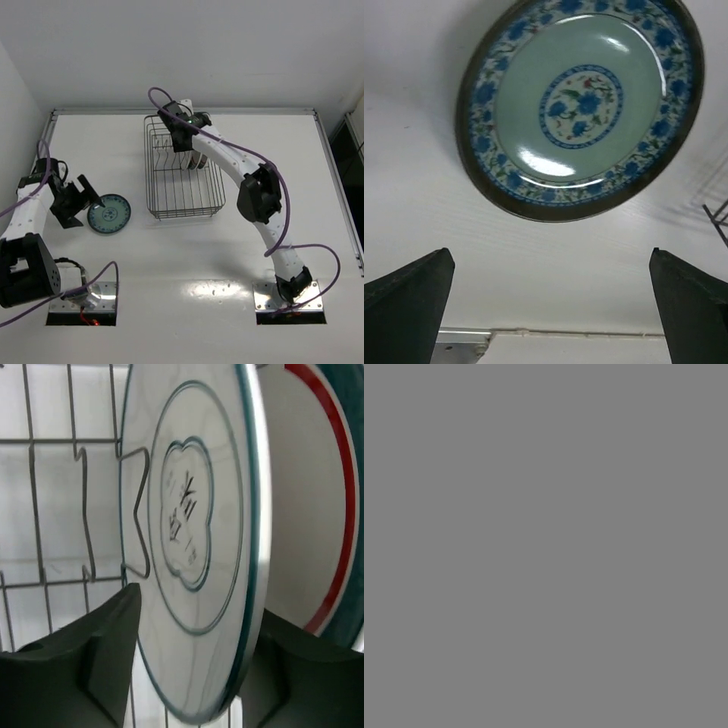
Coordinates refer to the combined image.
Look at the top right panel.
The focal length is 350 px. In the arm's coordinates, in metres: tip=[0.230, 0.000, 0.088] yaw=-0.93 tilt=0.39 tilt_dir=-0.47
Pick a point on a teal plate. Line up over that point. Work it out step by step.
Teal plate: pixel (580, 102)
Where the gripper would land: (504, 158)
Gap right in the image ≈ 0.049 m
Gap up in the image ≈ 0.029 m
Image right, in the arm's axes = (cos(yaw), sin(yaw)) = (cos(-0.93), sin(-0.93)) = (0.598, -0.802)
Image up, in the arm's axes = (-sin(yaw), cos(yaw)) = (0.802, 0.598)
Move = gap right × image right + gap up × image up = 0.049 × (0.598, -0.802) + 0.029 × (0.802, 0.598) = (0.053, -0.022) m
New position = tip + move = (0.230, 0.000) + (0.053, -0.022) = (0.283, -0.022) m
Distance to move = √(0.053² + (-0.022)²) = 0.057 m
Lined up before moving (within 0.02 m)? 0.057 ≥ 0.02, so no
